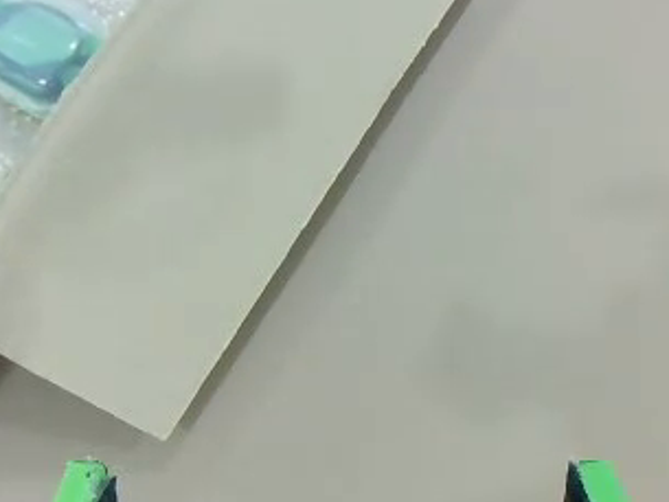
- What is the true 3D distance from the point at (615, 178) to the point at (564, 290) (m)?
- Roughly 0.072 m.
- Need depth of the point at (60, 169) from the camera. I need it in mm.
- It's 313 mm away.
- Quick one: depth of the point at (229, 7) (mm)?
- 341 mm.
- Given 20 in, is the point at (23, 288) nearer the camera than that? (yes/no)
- Yes.
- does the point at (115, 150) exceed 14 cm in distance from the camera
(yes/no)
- Yes.
